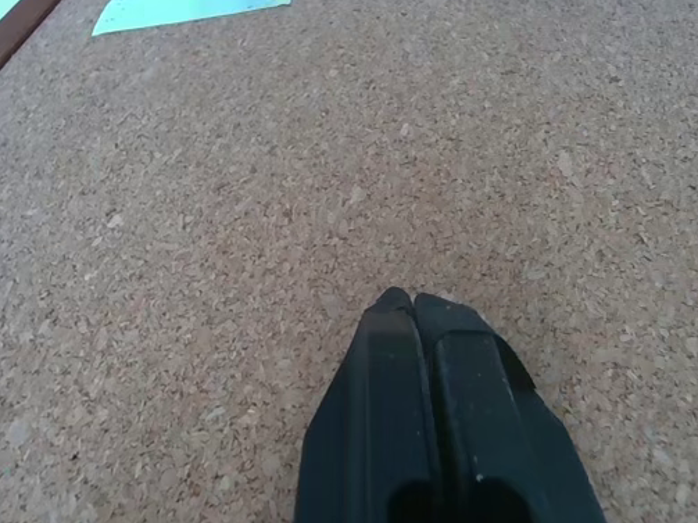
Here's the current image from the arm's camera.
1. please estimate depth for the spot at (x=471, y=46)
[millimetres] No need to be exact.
160 mm
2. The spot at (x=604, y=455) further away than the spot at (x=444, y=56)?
no
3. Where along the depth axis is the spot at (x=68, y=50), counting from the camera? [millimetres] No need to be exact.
201 mm
